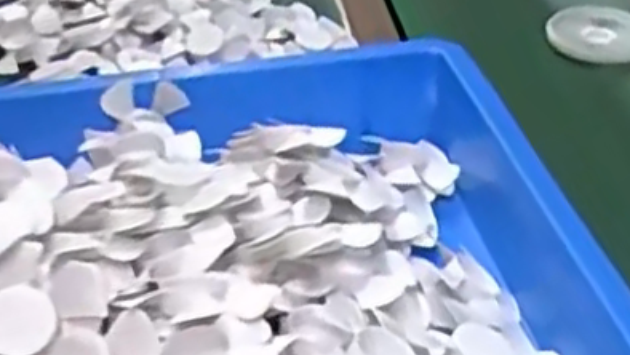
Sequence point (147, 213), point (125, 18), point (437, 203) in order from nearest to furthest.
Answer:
point (147, 213), point (437, 203), point (125, 18)

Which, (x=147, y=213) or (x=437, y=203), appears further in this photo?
(x=437, y=203)

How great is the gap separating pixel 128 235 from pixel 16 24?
0.373 meters

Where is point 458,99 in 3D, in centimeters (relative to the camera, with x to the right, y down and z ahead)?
(9.6, -5.2, 64.6)

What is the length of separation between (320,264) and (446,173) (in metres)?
0.155

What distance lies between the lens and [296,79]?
643 mm

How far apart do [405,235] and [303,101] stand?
127 millimetres

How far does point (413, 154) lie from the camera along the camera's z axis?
62.9cm

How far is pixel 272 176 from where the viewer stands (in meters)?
0.572

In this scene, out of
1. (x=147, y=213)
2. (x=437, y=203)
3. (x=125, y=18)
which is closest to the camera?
(x=147, y=213)

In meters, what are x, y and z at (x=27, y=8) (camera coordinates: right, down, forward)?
(-0.236, -0.138, 0.800)

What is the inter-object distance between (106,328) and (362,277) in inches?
5.18

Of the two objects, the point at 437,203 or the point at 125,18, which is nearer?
the point at 437,203

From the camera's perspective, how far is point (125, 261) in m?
0.491

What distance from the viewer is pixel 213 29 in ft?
2.565

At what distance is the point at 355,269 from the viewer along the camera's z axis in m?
0.493

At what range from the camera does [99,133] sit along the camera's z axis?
61.0 cm

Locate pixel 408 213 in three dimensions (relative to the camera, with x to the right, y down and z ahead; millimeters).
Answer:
(57, 22, 581)

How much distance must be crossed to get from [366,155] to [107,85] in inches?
6.70

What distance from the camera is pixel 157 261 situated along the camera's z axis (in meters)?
0.486

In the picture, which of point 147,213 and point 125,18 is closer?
point 147,213

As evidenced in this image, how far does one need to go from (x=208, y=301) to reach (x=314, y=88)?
24.9 centimetres

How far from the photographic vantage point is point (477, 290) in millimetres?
517
